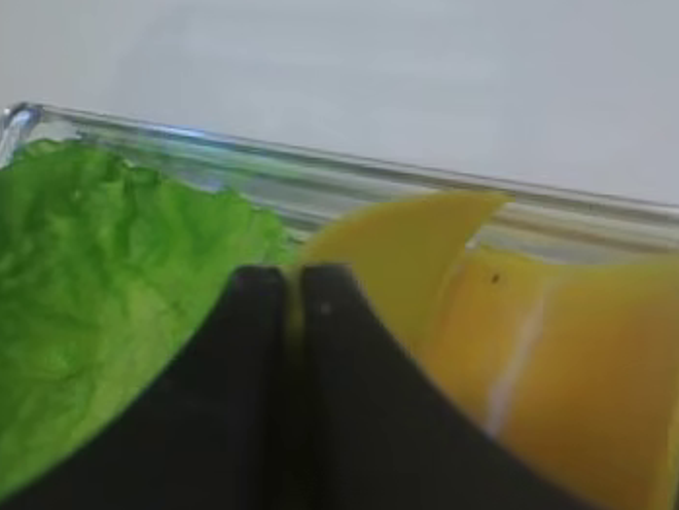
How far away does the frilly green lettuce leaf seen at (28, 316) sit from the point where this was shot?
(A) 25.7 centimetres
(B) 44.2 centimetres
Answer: A
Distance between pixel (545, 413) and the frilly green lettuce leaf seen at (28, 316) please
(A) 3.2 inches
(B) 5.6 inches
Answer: B
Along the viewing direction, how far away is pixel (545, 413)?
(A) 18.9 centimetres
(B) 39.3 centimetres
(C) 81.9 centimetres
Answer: A
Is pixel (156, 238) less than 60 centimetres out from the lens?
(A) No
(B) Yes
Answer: B
